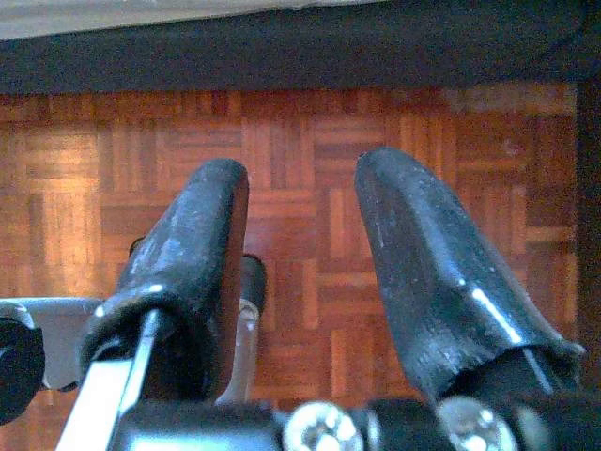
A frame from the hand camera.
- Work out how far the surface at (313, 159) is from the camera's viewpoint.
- 689 mm
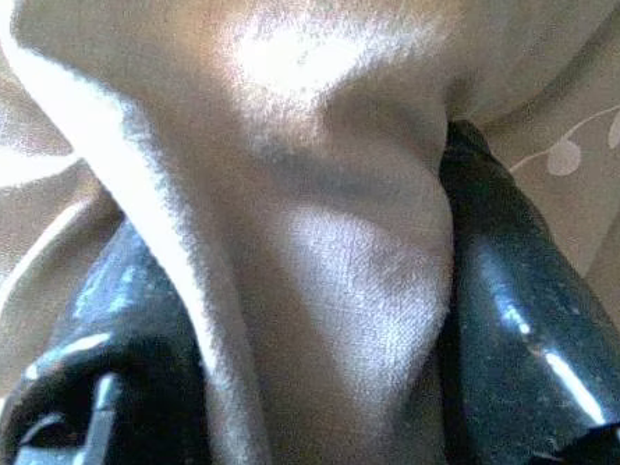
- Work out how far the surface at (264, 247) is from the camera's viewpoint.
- 61 mm
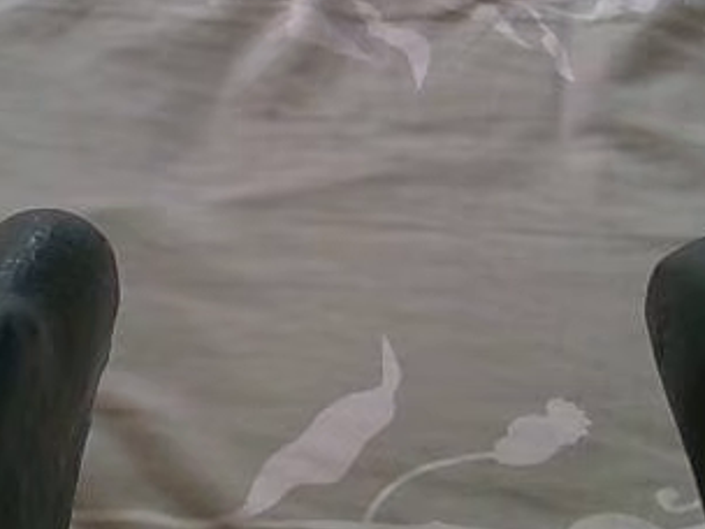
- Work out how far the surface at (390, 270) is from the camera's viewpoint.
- 330 mm
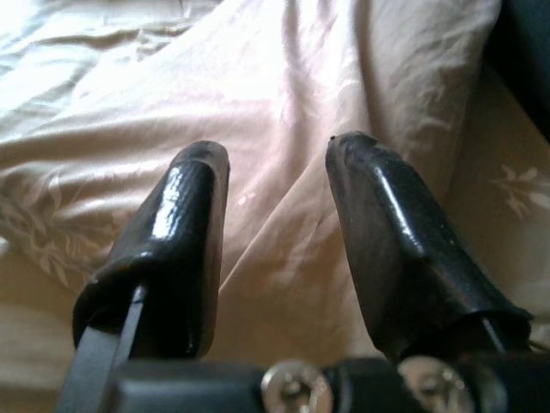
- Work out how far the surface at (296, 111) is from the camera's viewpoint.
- 269 mm
